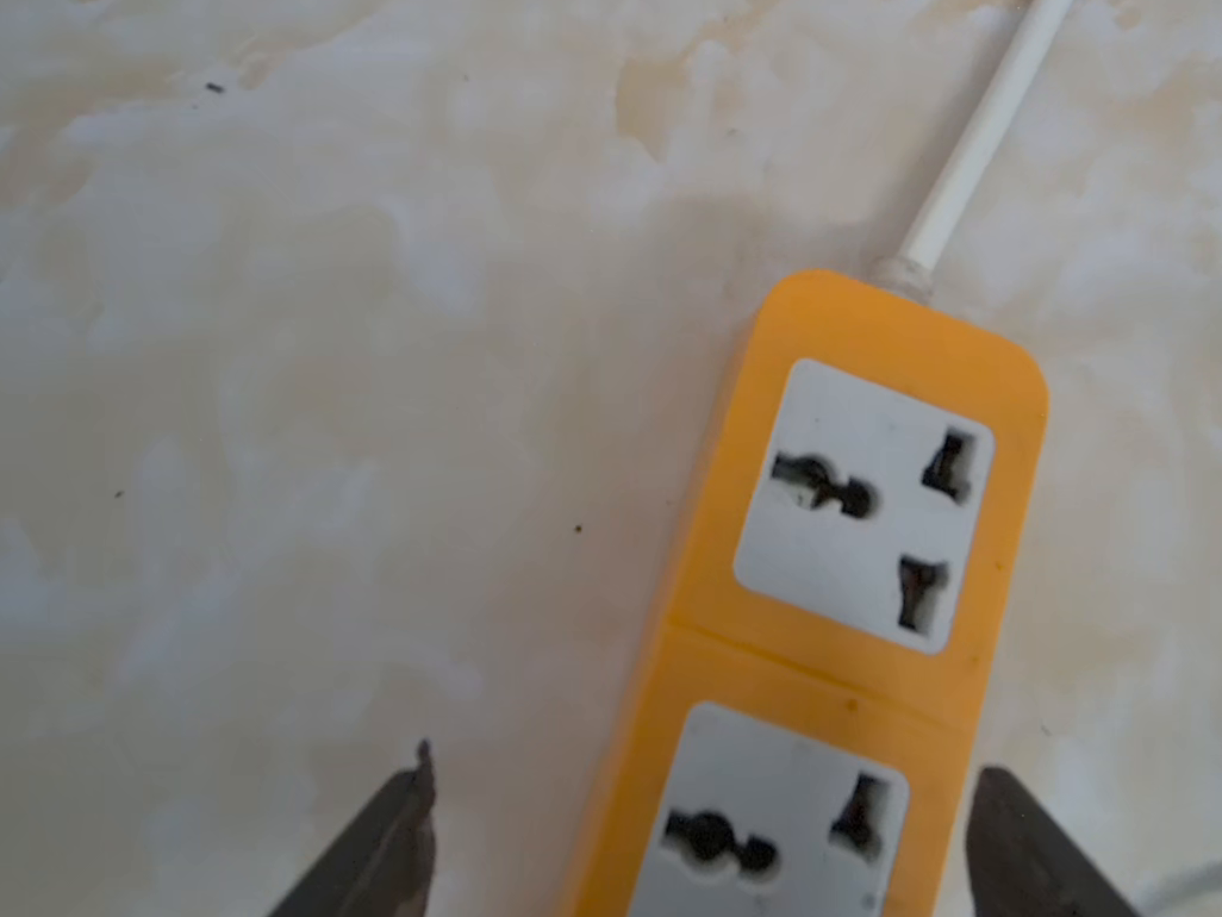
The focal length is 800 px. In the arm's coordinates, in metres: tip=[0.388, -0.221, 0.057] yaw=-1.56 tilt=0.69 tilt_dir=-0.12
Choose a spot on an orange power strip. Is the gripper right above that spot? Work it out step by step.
Orange power strip: pixel (750, 893)
Where the gripper would land: (692, 780)
Offset right in the picture: about 0.009 m
Offset up in the picture: about -0.014 m
Picture right, in the arm's axes = (cos(yaw), sin(yaw)) = (cos(-1.56), sin(-1.56)) = (0.011, -1.000)
Picture up, in the arm's axes = (-sin(yaw), cos(yaw)) = (1.000, 0.011)
Move = offset right * picture right + offset up * picture up = 0.009 * (0.011, -1.000) + (-0.014) * (1.000, 0.011) = (-0.014, -0.009) m
Goal = tip + move = (0.388, -0.221) + (-0.014, -0.009) = (0.374, -0.230) m
Distance to move = sqrt((-0.014)^2 + (-0.009)^2) = 0.017 m
Lined up (within 0.02 m)? 0.017 < 0.02, so yes
